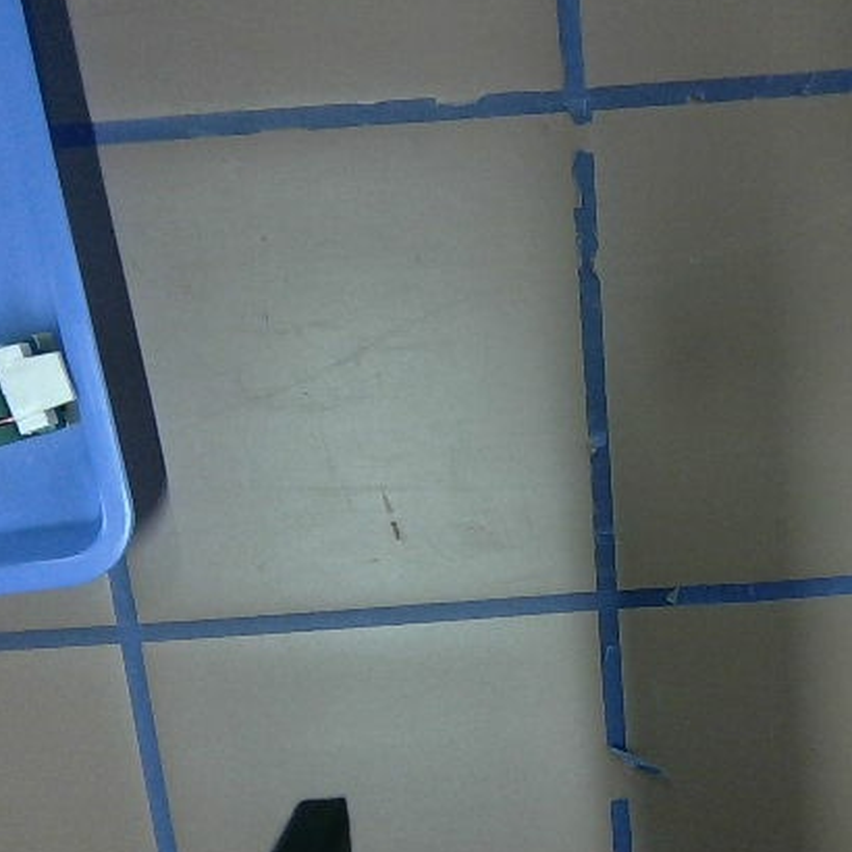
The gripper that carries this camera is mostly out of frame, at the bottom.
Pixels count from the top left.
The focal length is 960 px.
Input: how far from the tray at (15, 560) are the gripper tips right now
[centimeters]
Output: The gap is 39.6 cm.
